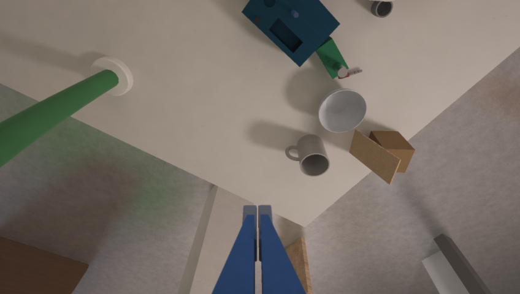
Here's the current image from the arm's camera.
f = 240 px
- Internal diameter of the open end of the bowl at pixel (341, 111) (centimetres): 10.6
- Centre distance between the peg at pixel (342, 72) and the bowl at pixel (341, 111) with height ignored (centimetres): 10.1
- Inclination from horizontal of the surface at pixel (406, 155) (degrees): 0
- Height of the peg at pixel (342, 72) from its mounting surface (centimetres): 4.7
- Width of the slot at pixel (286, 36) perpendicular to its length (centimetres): 2.7
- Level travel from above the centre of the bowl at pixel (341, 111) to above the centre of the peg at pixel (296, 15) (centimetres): 24.2
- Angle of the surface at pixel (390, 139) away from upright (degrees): 0
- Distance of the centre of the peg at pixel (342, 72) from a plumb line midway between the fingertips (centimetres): 15.8
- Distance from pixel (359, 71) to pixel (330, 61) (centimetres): 8.3
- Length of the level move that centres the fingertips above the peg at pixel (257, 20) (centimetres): 6.4
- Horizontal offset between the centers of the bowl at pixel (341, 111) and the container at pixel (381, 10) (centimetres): 21.3
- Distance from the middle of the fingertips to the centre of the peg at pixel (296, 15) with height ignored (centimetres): 8.7
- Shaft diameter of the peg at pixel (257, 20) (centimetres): 1.0
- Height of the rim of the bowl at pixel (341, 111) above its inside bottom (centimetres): 5.2
